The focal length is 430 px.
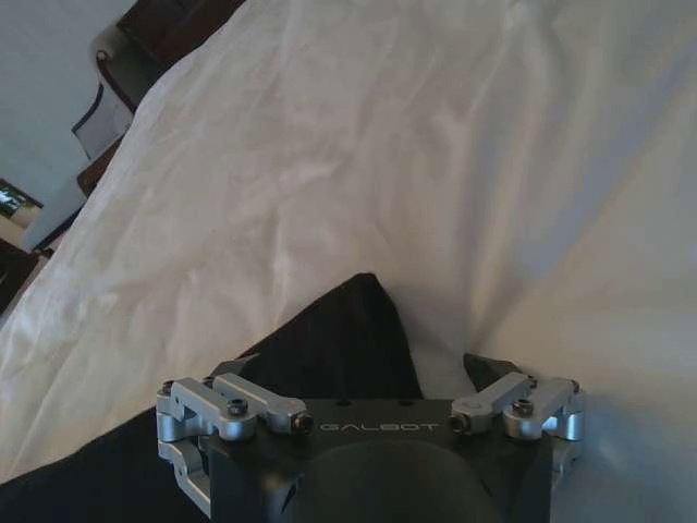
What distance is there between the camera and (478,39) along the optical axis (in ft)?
1.114

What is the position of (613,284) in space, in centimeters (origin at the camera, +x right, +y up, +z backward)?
(10.2, -0.8, -16.0)

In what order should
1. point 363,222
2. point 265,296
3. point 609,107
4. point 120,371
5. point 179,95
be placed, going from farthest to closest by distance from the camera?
point 179,95
point 120,371
point 265,296
point 363,222
point 609,107

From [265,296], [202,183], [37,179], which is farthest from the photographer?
[37,179]

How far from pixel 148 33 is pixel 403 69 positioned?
9.649 ft

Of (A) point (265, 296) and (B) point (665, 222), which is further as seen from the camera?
(A) point (265, 296)

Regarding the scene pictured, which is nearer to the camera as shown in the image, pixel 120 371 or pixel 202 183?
pixel 120 371

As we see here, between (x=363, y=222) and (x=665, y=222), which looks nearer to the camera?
(x=665, y=222)

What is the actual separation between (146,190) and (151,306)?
0.306 meters

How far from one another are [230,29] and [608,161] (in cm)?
114.1

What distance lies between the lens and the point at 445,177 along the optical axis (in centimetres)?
24.9

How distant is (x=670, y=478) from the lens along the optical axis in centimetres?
12.4

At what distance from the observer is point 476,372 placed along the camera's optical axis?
0.569 feet

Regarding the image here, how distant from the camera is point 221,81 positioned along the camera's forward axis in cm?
78.6

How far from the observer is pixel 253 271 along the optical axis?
0.342 m

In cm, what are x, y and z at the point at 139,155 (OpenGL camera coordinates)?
(-39.6, 21.4, -82.8)

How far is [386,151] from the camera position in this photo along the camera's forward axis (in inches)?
12.20

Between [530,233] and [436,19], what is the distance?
30.2 centimetres

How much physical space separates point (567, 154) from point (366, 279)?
11.7cm

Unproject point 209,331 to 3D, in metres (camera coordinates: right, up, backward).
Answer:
(-0.103, -0.052, -0.330)

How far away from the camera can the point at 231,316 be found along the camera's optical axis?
0.324m

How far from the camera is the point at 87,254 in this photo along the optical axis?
623 mm

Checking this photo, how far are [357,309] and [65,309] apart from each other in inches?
19.12
